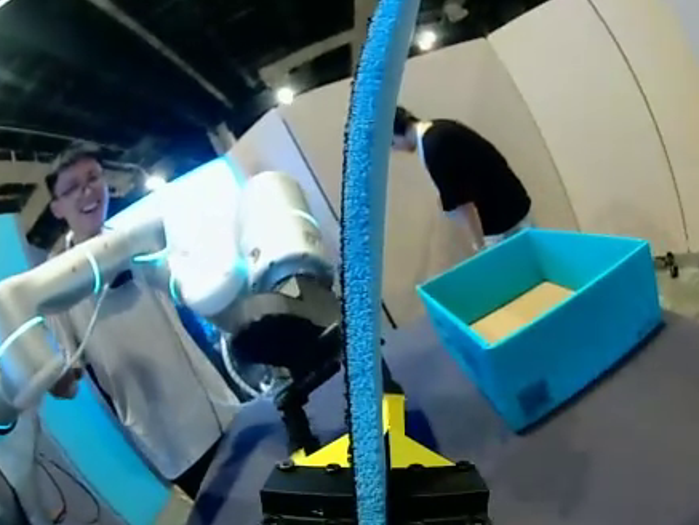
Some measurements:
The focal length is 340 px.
What's the range from the camera to the spot at (x=595, y=362)?
Answer:
About 34.5 centimeters.
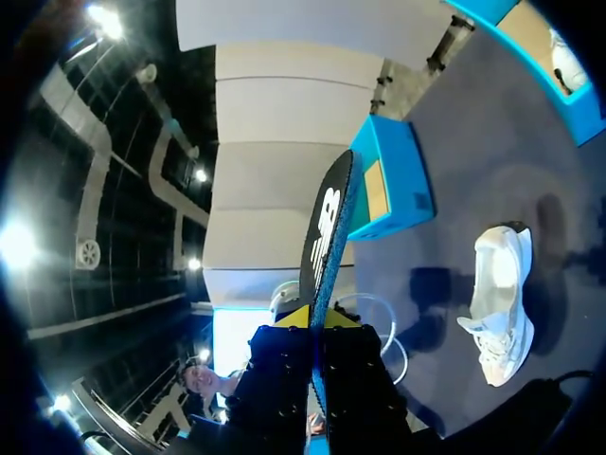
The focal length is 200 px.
What's the range from the camera to the spot at (x=273, y=102)?
Answer:
About 178.5 centimeters.
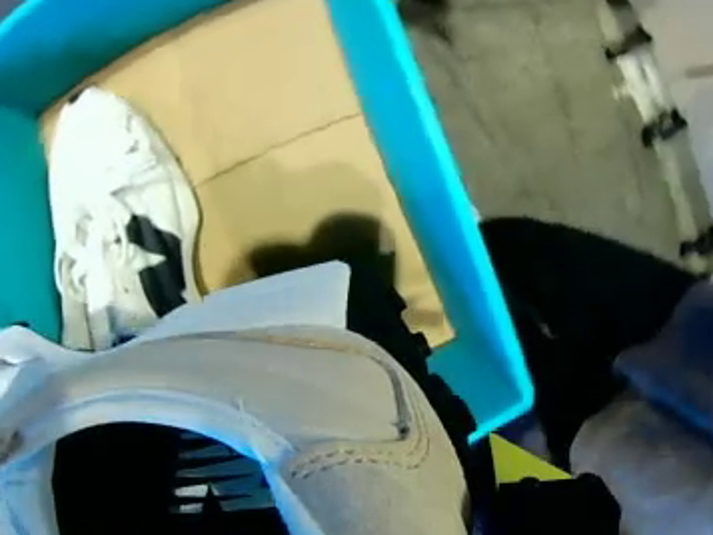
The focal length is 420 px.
What's the range from the camera to the spot at (x=608, y=118)?
Answer:
About 115.6 centimeters.
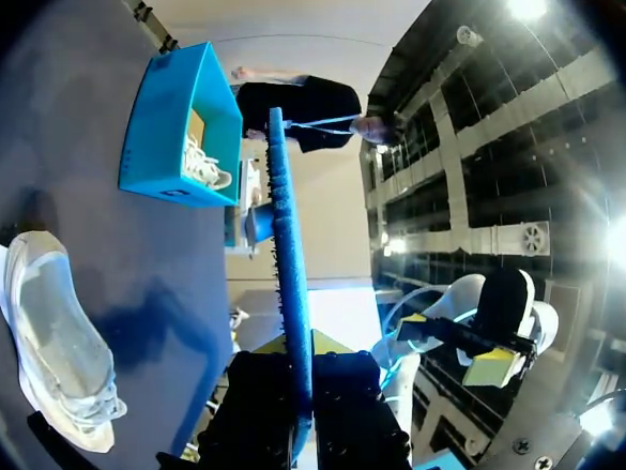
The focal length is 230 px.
What's the range from the camera to the spot at (x=336, y=70)?
Answer:
About 173.4 centimeters.
